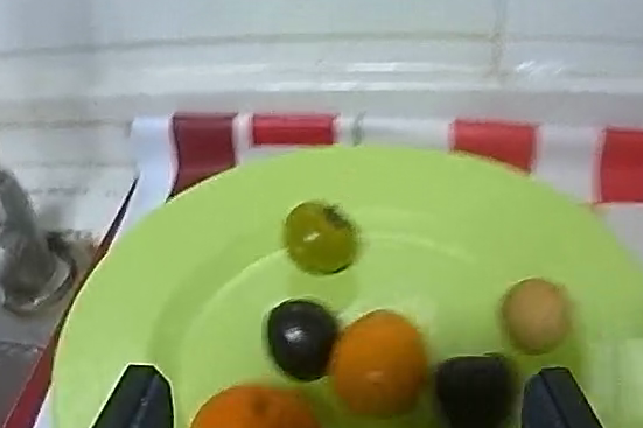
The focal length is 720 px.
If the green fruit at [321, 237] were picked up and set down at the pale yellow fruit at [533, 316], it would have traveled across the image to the right.
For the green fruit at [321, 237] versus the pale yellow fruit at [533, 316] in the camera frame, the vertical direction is up.
